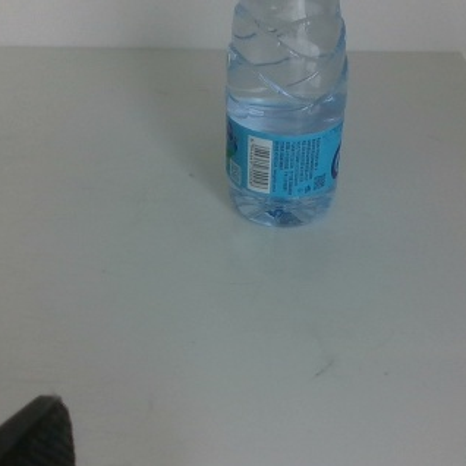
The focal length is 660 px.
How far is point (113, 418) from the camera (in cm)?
26.7
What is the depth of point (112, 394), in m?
0.276
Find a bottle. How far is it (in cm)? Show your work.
Pixel: (289, 71)
Edge pixels: (227, 113), (343, 113)
Span in pixels = 343 − 227 = 116 px
True span ≈ 6.0 cm
Distance = focal length × true span / span in pixels = 660 × 6.0 / 116 = 34.1 cm
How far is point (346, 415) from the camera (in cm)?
26.8
